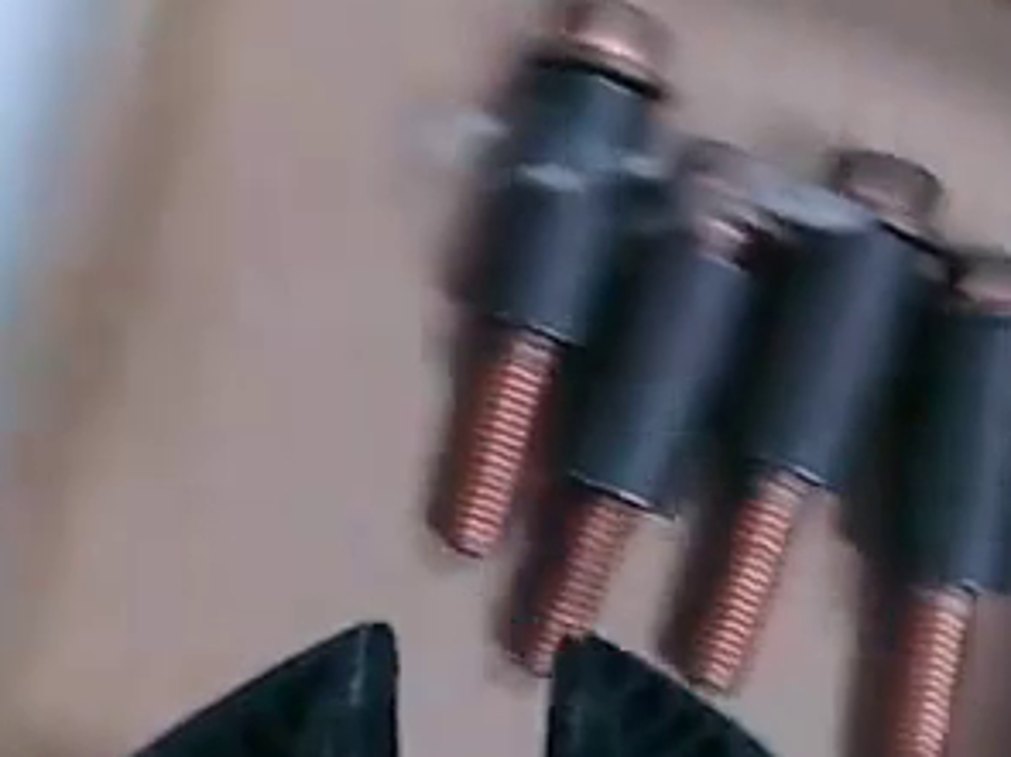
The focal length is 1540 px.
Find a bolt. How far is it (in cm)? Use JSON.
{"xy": [587, 80], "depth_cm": 20.4}
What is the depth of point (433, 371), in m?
0.213
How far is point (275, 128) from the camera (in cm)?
21.1
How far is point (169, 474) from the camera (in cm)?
21.2
